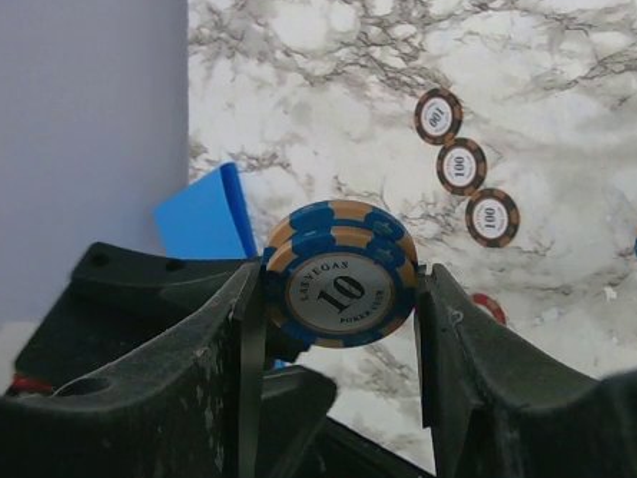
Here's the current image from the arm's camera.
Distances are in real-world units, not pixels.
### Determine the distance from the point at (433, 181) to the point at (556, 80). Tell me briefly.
approx 113 mm

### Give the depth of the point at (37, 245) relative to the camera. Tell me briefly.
About 624 mm from the camera.

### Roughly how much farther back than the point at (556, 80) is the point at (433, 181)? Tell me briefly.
Something like 80 mm.

